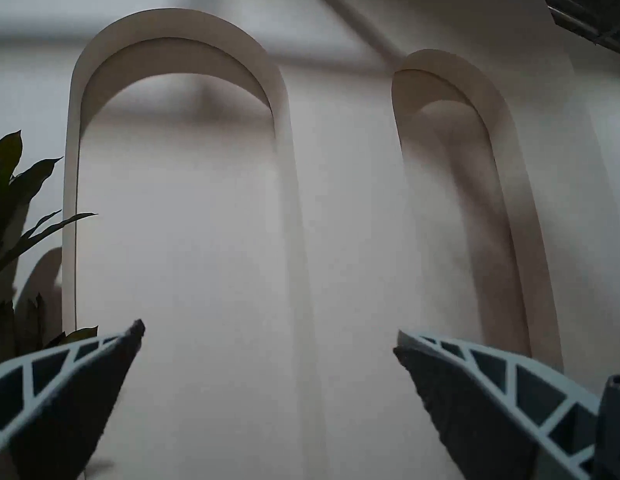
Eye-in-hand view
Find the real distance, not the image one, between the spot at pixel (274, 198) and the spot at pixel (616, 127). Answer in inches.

125.4 inches.

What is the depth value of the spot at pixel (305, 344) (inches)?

54.6 inches.

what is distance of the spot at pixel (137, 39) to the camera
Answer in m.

1.418 meters.

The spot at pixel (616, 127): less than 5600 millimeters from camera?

Yep.

